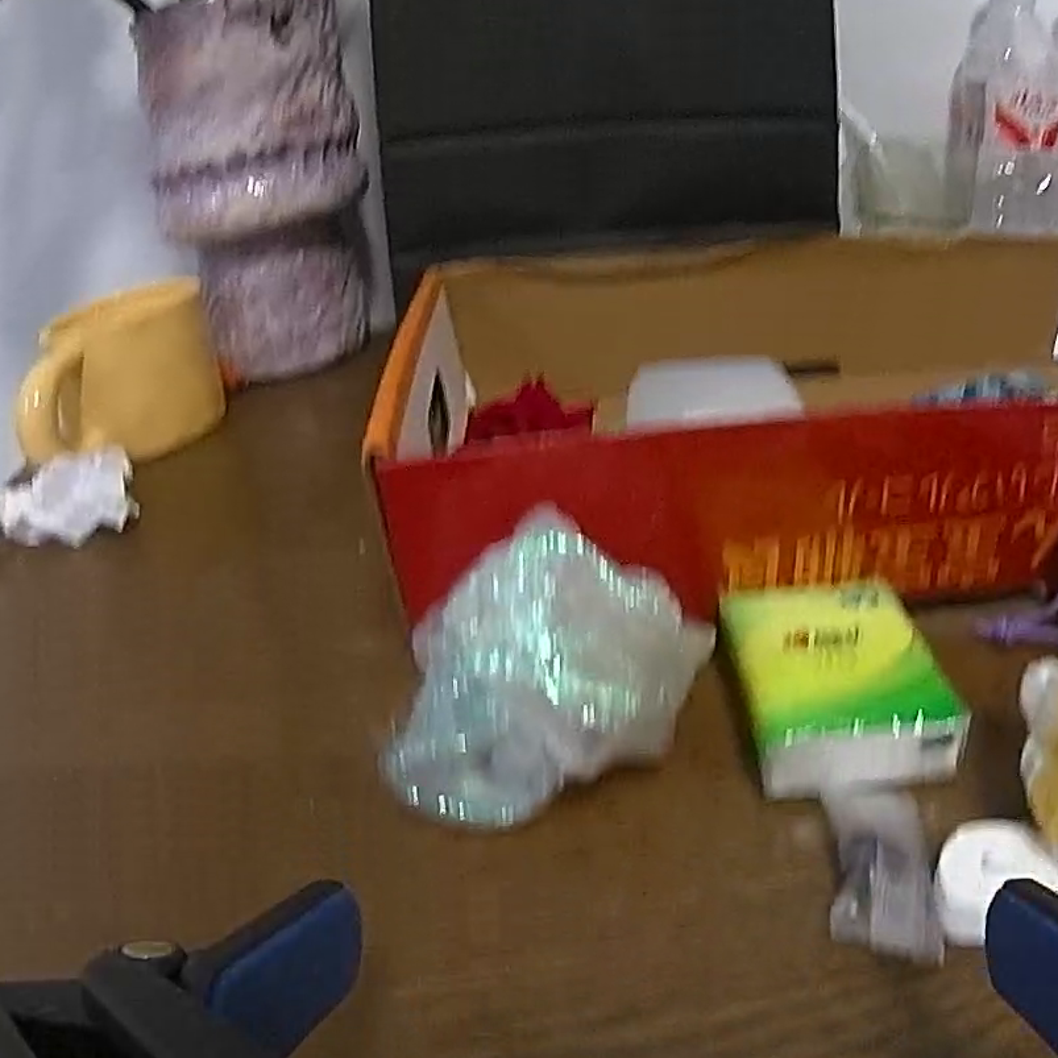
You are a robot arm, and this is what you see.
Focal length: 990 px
1. If they were matching objects, which would take up more pixels in this wrist-camera shot, the yellow mug or the green tissue pack?
the green tissue pack
2. If a detector's box for the green tissue pack landed squarely on the yellow mug, is the box displaced to the right or left of where it belongs?
left
3. Would pulling the yellow mug to the right bring it closer to the centre of the photo?
yes
4. If the yellow mug and the green tissue pack swapped places, would the yellow mug end up farther from the camera than it is now?
no
